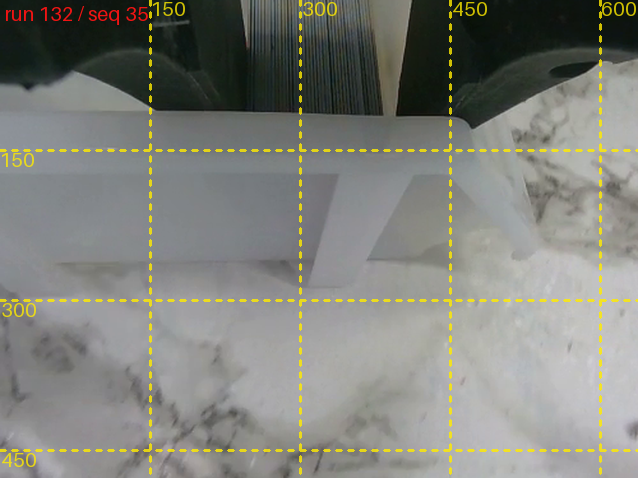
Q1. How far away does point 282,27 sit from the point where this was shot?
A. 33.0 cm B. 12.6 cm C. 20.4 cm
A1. B

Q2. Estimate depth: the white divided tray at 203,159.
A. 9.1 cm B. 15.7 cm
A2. A

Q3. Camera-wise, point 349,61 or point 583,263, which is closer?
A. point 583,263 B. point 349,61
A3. B

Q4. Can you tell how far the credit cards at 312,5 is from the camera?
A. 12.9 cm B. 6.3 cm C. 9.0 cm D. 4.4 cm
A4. A

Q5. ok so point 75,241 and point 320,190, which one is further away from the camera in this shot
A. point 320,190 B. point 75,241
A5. B

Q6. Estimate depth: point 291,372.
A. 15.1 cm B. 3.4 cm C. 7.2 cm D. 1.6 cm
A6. A

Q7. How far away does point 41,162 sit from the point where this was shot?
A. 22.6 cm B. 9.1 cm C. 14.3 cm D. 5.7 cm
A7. B

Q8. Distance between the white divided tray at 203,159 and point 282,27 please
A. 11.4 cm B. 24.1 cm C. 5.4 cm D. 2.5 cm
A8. C

